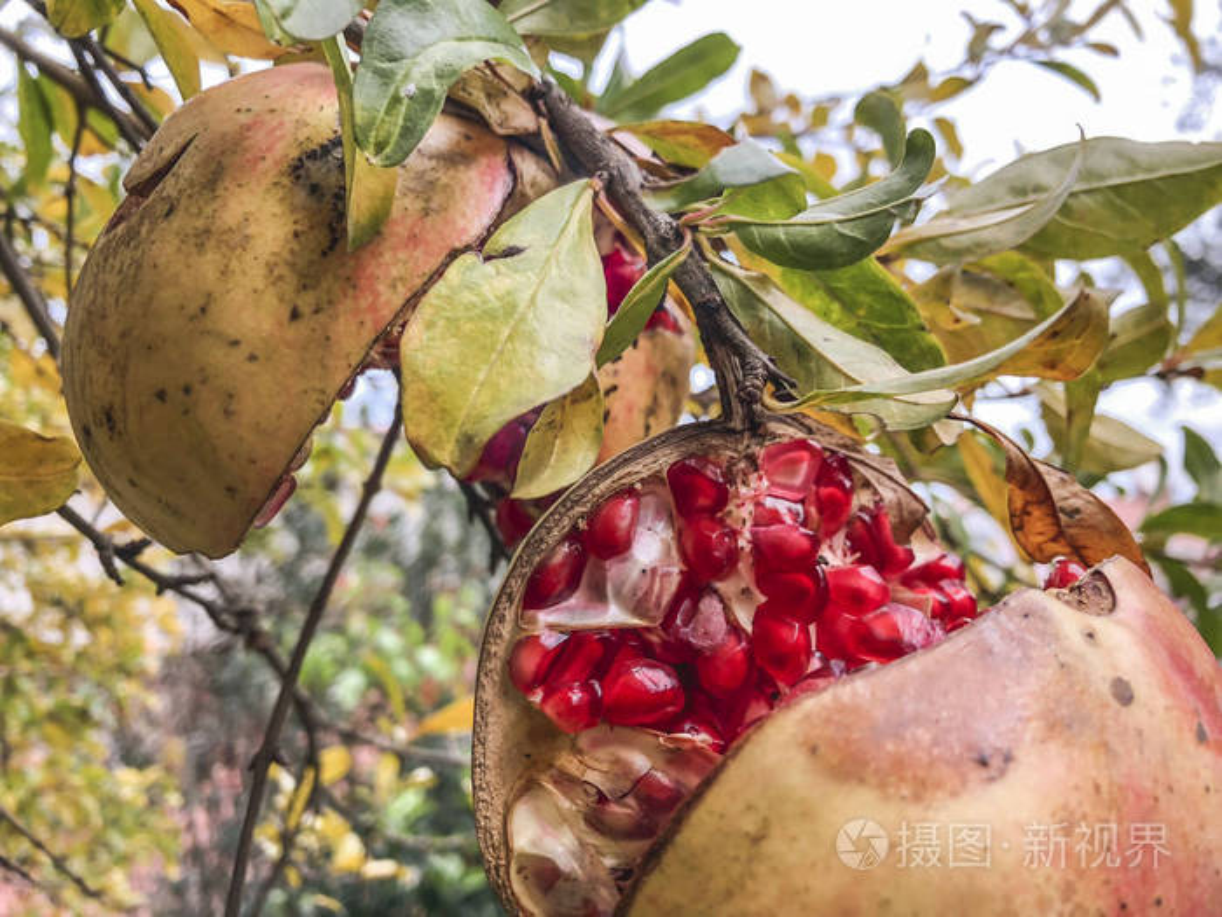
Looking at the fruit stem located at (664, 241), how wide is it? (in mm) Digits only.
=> 7
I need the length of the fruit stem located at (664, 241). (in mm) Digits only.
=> 60
